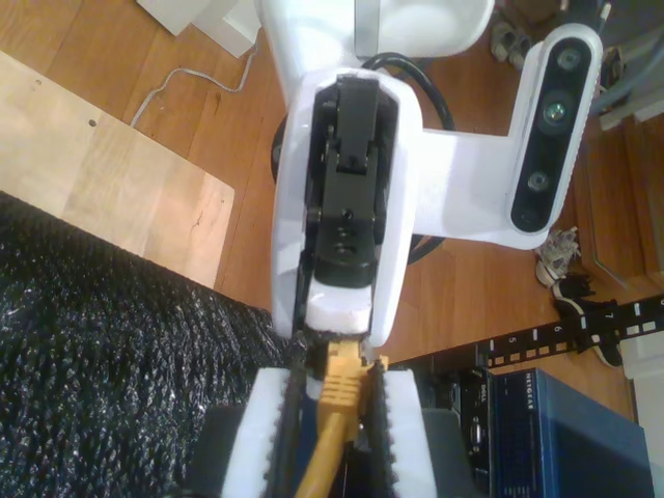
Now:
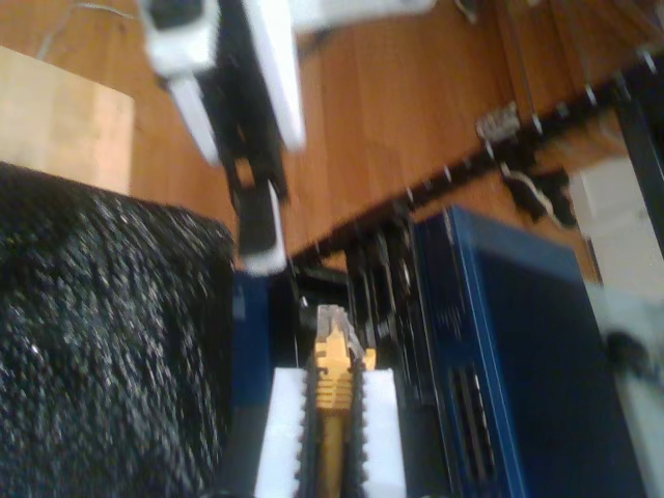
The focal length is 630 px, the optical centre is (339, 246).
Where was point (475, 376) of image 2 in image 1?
out of view
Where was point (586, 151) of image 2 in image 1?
[641, 289]
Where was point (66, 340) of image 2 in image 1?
[139, 435]
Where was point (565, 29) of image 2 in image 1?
[636, 165]
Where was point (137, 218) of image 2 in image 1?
[225, 317]
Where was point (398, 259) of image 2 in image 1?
[472, 416]
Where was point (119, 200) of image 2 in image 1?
[213, 297]
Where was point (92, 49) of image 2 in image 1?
[187, 113]
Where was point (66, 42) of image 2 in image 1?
[165, 103]
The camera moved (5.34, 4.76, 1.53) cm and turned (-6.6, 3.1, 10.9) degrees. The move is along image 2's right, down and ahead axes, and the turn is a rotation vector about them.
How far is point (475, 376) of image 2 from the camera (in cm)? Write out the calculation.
Match in image 1: out of view, so can't triangulate
Depth by eye ≈ 49.4 cm
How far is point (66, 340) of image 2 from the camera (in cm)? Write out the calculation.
Match in image 1: (139, 435)
Lens distortion: small
Without the rotation = (139, 435) rotated by (6.6, -3.1, -10.9) degrees = (140, 398)
Shift in x = 140 - 66 = 74 px
Pixels from centre = 140 - 339 = -199 px
Depth = (focal length × move right - pixels from centre × move ahead) / shift = (630 × 5.34 - (-199) × 1.53) / 74 = (3364.2 - (-304.47)) / 74 = 3668.67 / 74 = 49.6 cm
